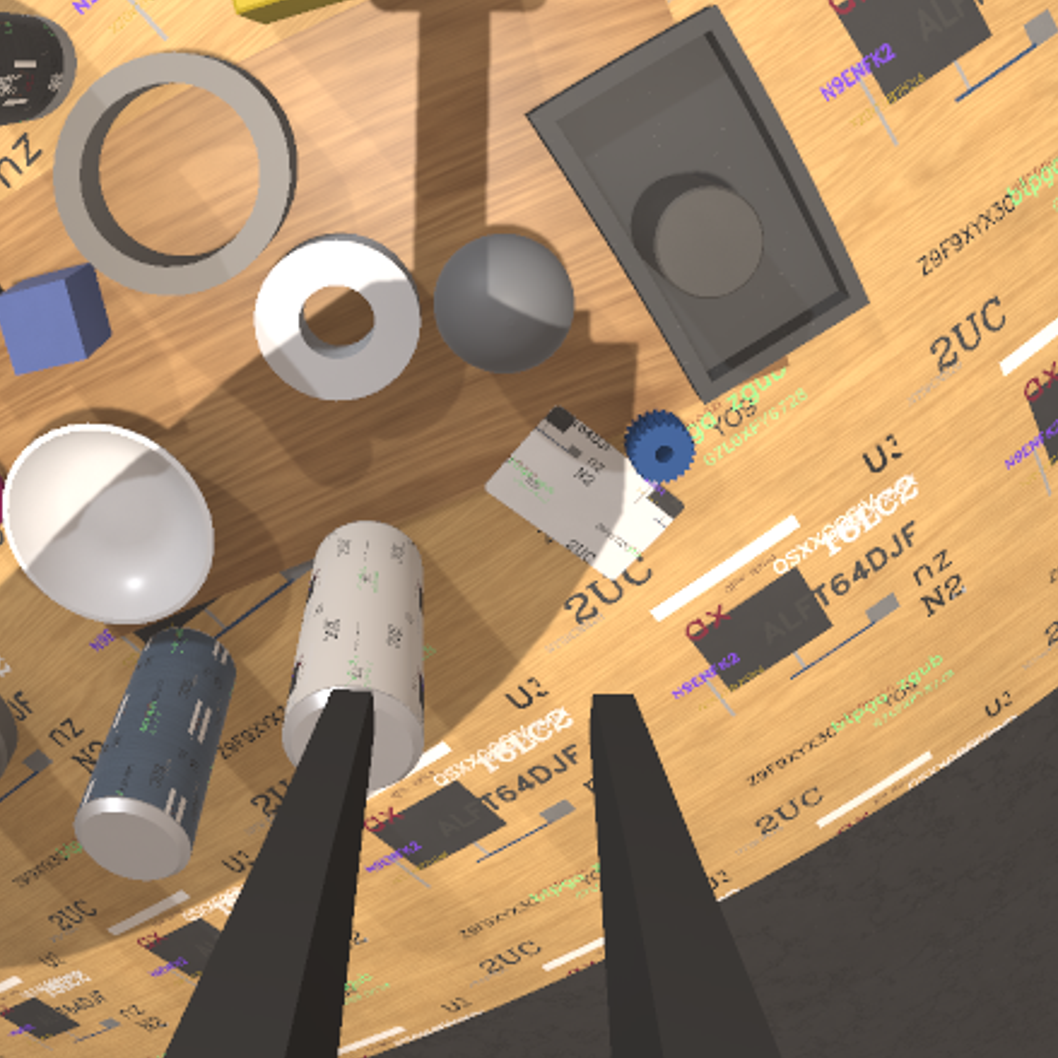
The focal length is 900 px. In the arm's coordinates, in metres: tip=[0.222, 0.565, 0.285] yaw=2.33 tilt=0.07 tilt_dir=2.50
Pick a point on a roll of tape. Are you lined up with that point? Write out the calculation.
Roll of tape: at (316, 355)
Where the gripper would land: (447, 341)
Error right in the picture ≈ -0.054 m
Error up in the picture ≈ -0.011 m
Picture right, in the arm's axes = (cos(yaw), sin(yaw)) = (cos(2.33), sin(2.33)) = (-0.688, 0.725)
Picture up, in the arm's axes = (-sin(yaw), cos(yaw)) = (-0.725, -0.688)
Move = error right × picture right + error up × picture up = -0.054 × (-0.688, 0.725) + (-0.011) × (-0.725, -0.688) = (0.045, -0.032) m
New position = tip + move = (0.222, 0.565) + (0.045, -0.032) = (0.267, 0.533) m
Length of the move = √(0.045² + (-0.032)²) = 0.055 m
Lined up (within 0.02 m)? 0.055 ≥ 0.02, so no
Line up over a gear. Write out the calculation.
Gear: at (659, 447)
Where the gripper would land: (447, 341)
Error right in the picture ≈ 0.096 m
Error up in the picture ≈ -0.055 m
Picture right, in the arm's axes = (cos(yaw), sin(yaw)) = (cos(2.33), sin(2.33)) = (-0.688, 0.725)
Picture up, in the arm's axes = (-sin(yaw), cos(yaw)) = (-0.725, -0.688)
Move = error right × picture right + error up × picture up = 0.096 × (-0.688, 0.725) + (-0.055) × (-0.725, -0.688) = (-0.026, 0.107) m
New position = tip + move = (0.222, 0.565) + (-0.026, 0.107) = (0.196, 0.672) m
Length of the move = √((-0.026)² + 0.107²) = 0.110 m
Lined up before the move (within 0.02 m)? 0.110 ≥ 0.02, so no
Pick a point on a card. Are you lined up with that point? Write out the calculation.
Card: at (584, 492)
Where the gripper would land: (447, 341)
Error right in the picture ≈ 0.067 m
Error up in the picture ≈ -0.087 m
Picture right, in the arm's axes = (cos(yaw), sin(yaw)) = (cos(2.33), sin(2.33)) = (-0.688, 0.725)
Picture up, in the arm's axes = (-sin(yaw), cos(yaw)) = (-0.725, -0.688)
Move = error right × picture right + error up × picture up = 0.067 × (-0.688, 0.725) + (-0.087) × (-0.725, -0.688) = (0.017, 0.108) m
New position = tip + move = (0.222, 0.565) + (0.017, 0.108) = (0.239, 0.673) m
Length of the move = √(0.017² + 0.108²) = 0.109 m
Lined up (within 0.02 m)? 0.109 ≥ 0.02, so no
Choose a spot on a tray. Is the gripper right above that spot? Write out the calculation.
Tray: at (729, 140)
Where the gripper would land: (447, 341)
Error right in the picture ≈ 0.122 m
Error up in the picture ≈ 0.082 m
Picture right, in the arm's axes = (cos(yaw), sin(yaw)) = (cos(2.33), sin(2.33)) = (-0.688, 0.725)
Picture up, in the arm's axes = (-sin(yaw), cos(yaw)) = (-0.725, -0.688)
Move = error right × picture right + error up × picture up = 0.122 × (-0.688, 0.725) + 0.082 × (-0.725, -0.688) = (-0.143, 0.032) m
New position = tip + move = (0.222, 0.565) + (-0.143, 0.032) = (0.079, 0.597) m
Length of the move = √((-0.143)² + 0.032²) = 0.147 m
Lined up (within 0.02 m)? 0.147 ≥ 0.02, so no
